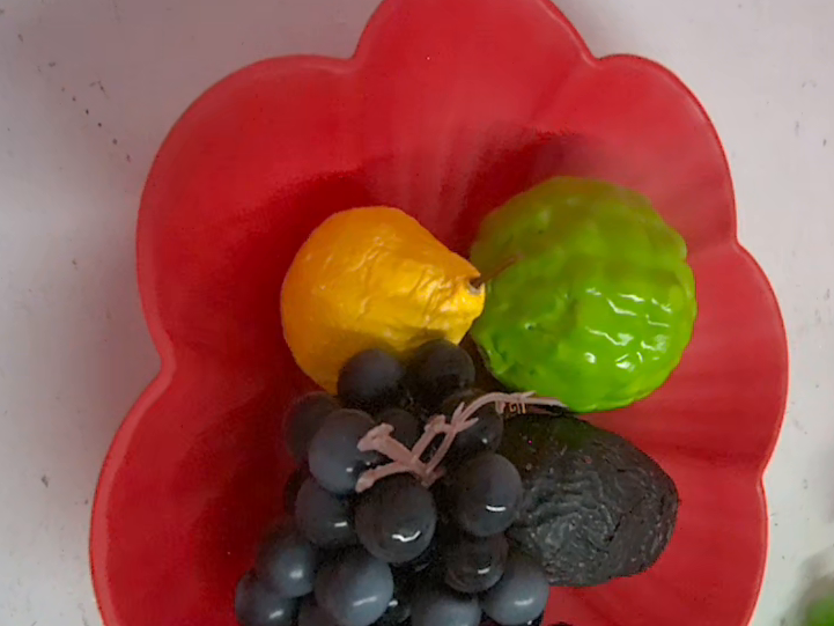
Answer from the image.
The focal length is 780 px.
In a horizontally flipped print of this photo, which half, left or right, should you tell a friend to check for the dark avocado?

Left.

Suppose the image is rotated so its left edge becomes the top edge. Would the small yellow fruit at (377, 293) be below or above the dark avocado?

Above.

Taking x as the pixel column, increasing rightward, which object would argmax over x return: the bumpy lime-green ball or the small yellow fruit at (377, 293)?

The bumpy lime-green ball.

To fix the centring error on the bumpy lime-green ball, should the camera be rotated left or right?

Right.

